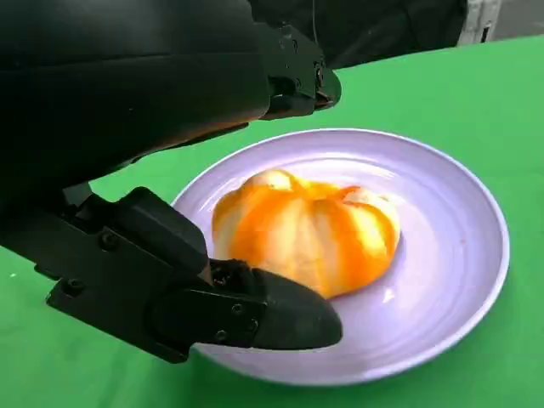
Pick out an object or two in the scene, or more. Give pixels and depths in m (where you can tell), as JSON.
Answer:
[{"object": "plate", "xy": [450, 256], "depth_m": 0.188}, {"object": "bread", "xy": [306, 230]}]

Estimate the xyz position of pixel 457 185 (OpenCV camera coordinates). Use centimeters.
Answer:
(11.5, -1.2, 21.1)

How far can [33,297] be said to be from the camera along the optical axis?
8.54 inches

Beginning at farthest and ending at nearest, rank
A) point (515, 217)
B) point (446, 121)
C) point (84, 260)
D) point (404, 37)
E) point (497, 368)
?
point (404, 37) → point (446, 121) → point (515, 217) → point (497, 368) → point (84, 260)

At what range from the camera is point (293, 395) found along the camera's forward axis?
151 mm

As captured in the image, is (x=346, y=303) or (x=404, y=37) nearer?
(x=346, y=303)

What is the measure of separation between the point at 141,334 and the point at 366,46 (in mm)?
835

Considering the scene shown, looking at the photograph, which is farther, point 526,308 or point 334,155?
point 334,155

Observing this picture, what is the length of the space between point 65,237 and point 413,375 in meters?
0.15

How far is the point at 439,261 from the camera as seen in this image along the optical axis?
188 millimetres

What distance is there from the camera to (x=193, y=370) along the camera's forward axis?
0.17m

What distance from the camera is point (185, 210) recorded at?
0.23 m

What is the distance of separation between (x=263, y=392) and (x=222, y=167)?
0.528 feet

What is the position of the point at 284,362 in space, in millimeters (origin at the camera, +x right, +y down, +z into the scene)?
(4, 74, 157)

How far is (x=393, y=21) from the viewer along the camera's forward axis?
0.74m

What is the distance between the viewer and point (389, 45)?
772mm

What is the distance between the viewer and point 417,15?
0.74 meters

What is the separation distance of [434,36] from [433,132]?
2.056ft
